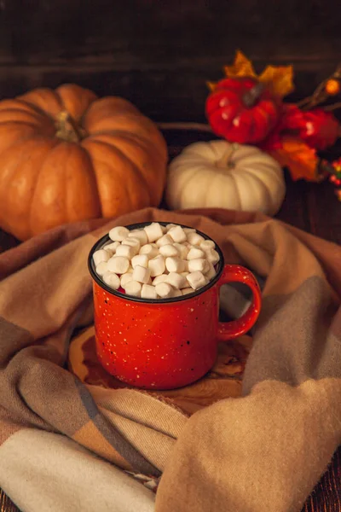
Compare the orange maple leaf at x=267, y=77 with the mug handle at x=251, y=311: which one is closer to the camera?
the mug handle
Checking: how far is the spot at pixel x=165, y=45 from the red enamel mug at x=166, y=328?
41.8 centimeters
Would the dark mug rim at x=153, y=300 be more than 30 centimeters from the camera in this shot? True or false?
true
